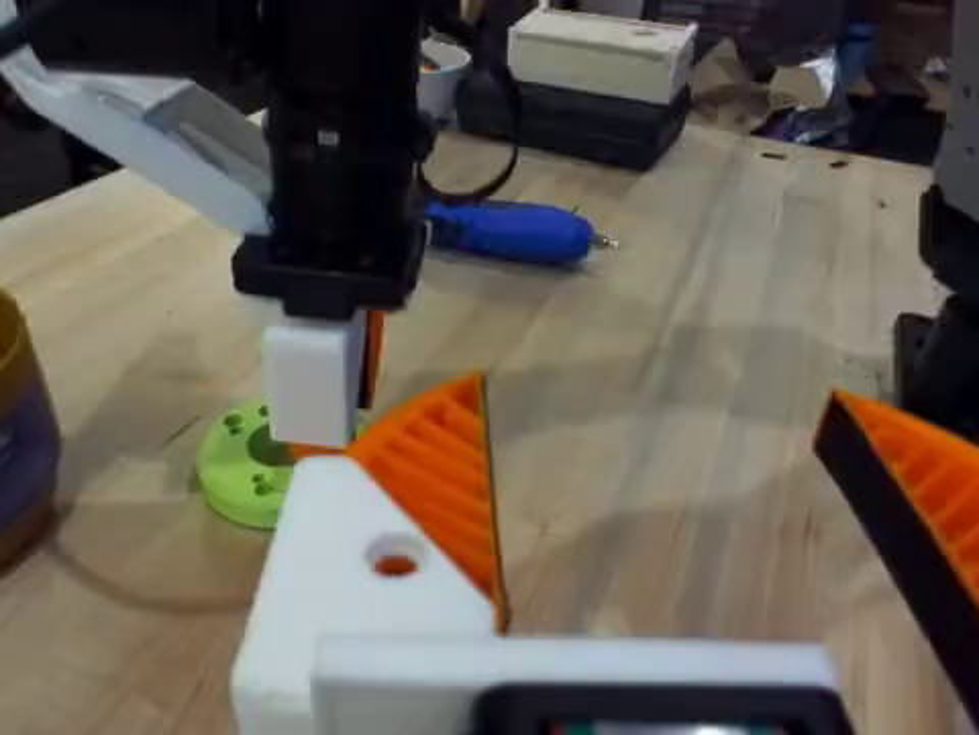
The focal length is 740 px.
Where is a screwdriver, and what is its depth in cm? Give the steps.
Location: (514, 231)
Edges: (517, 259), (525, 203)
Size in the image = √((525 − 517)² + (259 − 203)²) = 57 px
Physical size ≈ 4.5 cm
Distance from the camera = focal length × physical size / size in the image = 740 × 4.5 / 57 = 58.4 cm
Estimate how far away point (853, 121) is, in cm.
169.6
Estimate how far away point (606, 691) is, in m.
0.098
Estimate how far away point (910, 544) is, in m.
0.162
